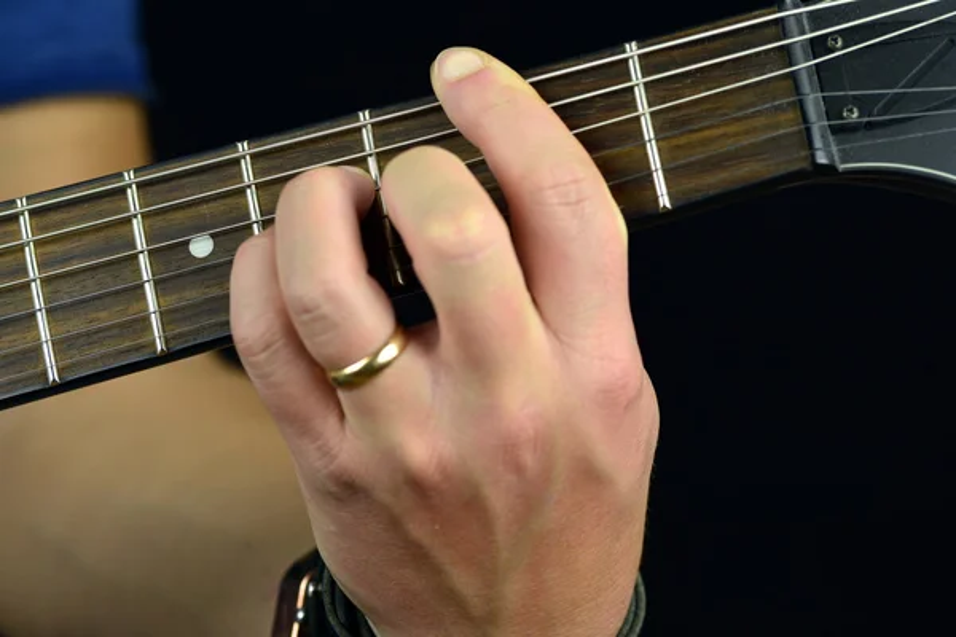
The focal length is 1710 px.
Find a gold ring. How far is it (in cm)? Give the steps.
Position in the image: (370, 363)
Opposite edges: (335, 386), (407, 338)
Span in the image = sqrt((407 - 335)**2 + (386 - 338)**2) = 87 px
Physical span ~ 2.0 cm
Depth = focal length * physical span / span in the image = 1710 * 2.0 / 87 = 39.3 cm
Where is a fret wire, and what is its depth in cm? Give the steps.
Position in the image: (37, 295)
Opposite edges: (21, 198), (53, 384)
Span in the image = sqrt((53 - 21)**2 + (384 - 198)**2) = 189 px
Physical span ~ 5.1 cm
Depth = focal length * physical span / span in the image = 1710 * 5.1 / 189 = 46.1 cm
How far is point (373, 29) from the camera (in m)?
0.522
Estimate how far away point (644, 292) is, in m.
0.554
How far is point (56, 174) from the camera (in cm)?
52.3
